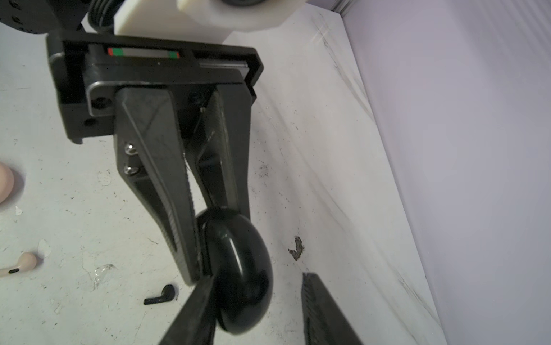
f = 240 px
the surface at (301, 81) depth from viewpoint:
496mm
the surface at (402, 132)-the surface at (33, 170) closer to camera:
the surface at (33, 170)
the surface at (369, 68) distance from viewpoint:
613mm
the surface at (95, 312) depth (from camera):
249mm
the surface at (86, 72) camera distance:
87mm
d(the surface at (369, 68), the surface at (33, 170)):
670mm
the surface at (117, 235) z-depth:
273mm
